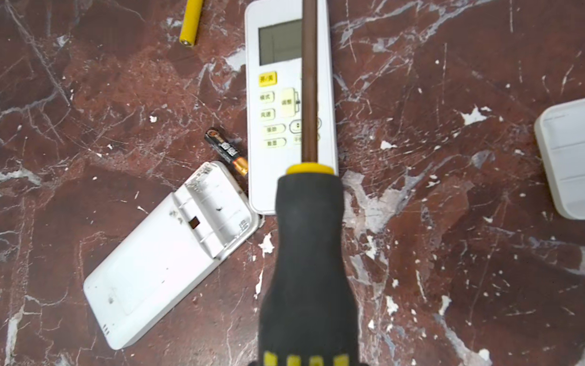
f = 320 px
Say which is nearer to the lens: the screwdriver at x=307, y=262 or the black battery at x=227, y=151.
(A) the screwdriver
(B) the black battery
(A)
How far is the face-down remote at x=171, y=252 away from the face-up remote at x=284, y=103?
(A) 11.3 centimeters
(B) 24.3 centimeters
(A)
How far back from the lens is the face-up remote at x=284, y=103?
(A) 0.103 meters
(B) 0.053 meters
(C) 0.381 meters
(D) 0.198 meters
(D)
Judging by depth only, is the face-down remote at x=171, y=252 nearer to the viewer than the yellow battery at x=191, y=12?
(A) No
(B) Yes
(B)
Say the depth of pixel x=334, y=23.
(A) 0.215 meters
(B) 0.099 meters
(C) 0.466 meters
(A)
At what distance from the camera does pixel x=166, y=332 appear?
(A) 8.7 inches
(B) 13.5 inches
(A)
